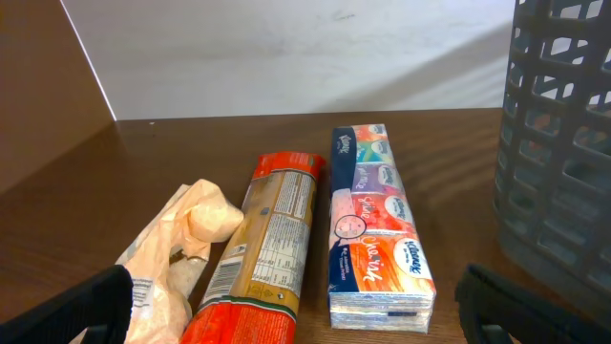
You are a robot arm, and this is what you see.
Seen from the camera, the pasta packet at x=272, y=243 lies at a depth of 11 inches.
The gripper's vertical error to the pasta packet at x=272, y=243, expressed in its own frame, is 4 inches down.
